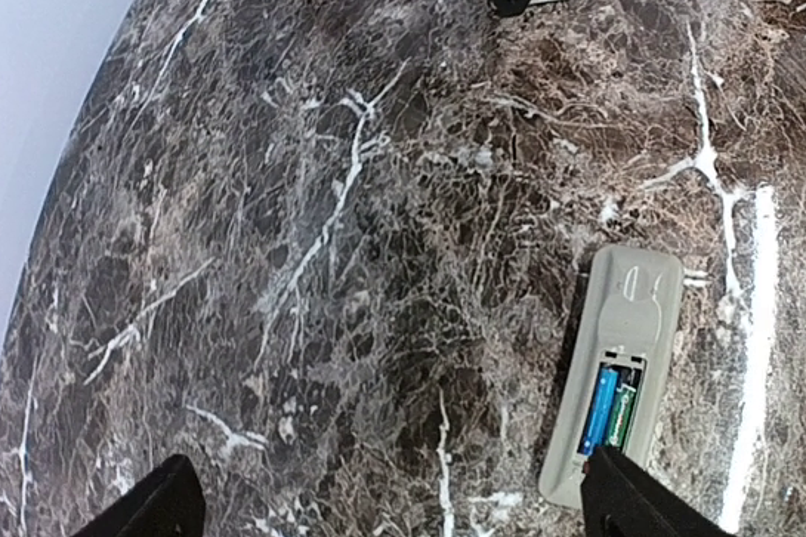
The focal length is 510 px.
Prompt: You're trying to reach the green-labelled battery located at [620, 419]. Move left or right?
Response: right

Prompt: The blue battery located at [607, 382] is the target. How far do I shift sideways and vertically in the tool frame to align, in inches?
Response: right: 4.0 in, down: 2.8 in

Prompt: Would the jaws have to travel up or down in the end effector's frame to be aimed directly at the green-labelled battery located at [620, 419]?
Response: down

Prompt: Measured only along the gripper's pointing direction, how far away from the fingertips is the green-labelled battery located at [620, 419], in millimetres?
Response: 87 mm

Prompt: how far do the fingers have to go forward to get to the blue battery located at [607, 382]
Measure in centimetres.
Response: 10.2 cm

